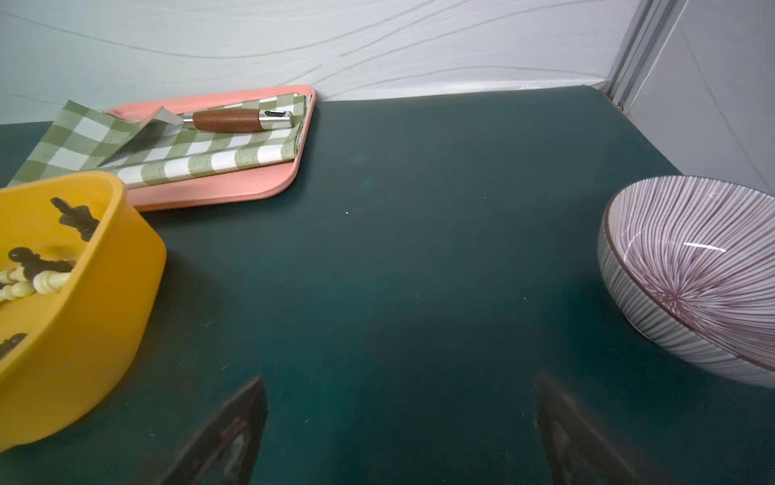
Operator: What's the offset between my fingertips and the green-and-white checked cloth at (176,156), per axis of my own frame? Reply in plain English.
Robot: Expressed in the hand's own frame, the displacement to the green-and-white checked cloth at (176,156) is 258 mm left, 25 mm up and 262 mm forward.
